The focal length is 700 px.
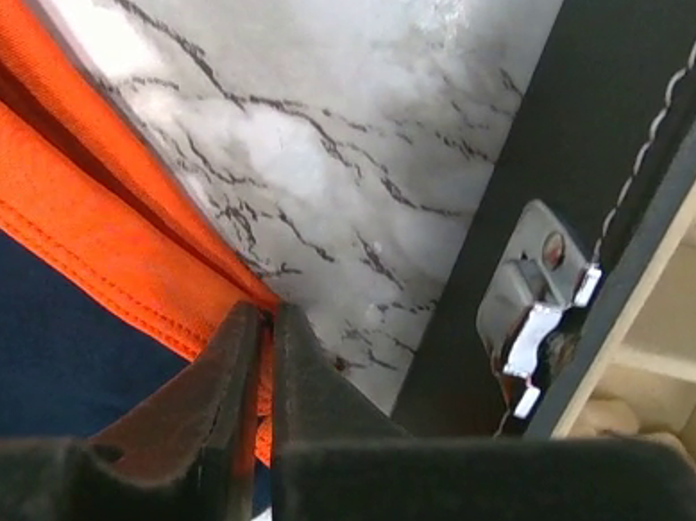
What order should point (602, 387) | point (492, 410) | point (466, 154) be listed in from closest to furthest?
point (492, 410) < point (466, 154) < point (602, 387)

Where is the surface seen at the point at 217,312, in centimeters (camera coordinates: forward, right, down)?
(14.7, -2.8, 1.1)

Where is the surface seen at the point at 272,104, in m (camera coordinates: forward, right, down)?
(0.130, -0.014, -0.029)

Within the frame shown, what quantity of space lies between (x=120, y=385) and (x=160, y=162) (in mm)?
56

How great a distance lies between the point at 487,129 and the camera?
135 mm

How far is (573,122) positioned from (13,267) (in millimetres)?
111

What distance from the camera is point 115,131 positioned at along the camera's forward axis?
127 mm

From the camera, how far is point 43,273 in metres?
0.14

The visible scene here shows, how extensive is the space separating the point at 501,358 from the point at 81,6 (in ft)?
0.30

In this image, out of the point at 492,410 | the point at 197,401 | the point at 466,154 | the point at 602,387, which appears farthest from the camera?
the point at 602,387

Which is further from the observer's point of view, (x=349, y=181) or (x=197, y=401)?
(x=349, y=181)

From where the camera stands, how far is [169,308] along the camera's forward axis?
14.4cm

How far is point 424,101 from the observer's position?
13.1cm

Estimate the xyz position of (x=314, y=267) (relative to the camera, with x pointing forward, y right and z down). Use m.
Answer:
(0.149, -0.007, 0.001)

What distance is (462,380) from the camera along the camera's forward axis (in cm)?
13.2

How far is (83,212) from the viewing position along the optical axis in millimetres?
131

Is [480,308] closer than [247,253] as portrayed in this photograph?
Yes

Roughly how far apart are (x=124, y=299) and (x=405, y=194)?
6.1 centimetres

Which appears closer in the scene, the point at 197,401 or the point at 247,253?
the point at 197,401

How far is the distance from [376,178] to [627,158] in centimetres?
5.5

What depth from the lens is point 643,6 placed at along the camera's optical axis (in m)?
0.10

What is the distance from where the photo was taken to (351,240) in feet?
0.48
